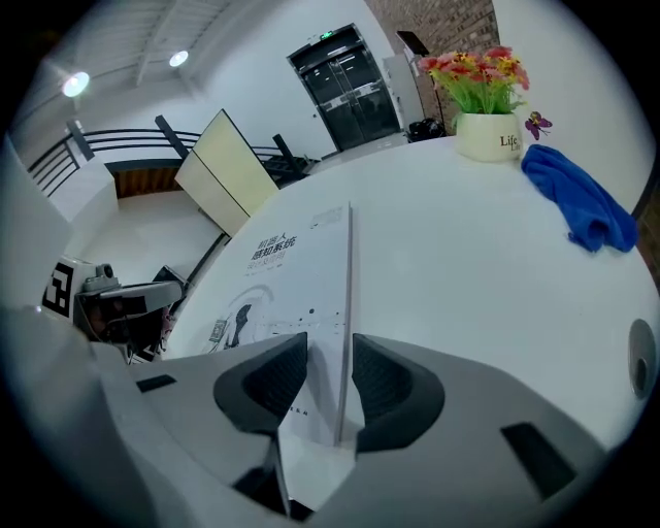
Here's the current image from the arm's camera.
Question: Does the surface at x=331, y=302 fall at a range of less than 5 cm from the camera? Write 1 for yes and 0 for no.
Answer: 0

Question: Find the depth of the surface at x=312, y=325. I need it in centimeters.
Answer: 12.1 cm.

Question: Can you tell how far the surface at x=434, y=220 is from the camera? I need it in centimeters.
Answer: 13.7 cm.

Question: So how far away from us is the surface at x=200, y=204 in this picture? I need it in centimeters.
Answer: 241.8 cm.

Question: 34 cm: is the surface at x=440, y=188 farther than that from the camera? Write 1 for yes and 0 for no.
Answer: 0

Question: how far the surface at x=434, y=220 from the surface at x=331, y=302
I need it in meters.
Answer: 0.129 m.

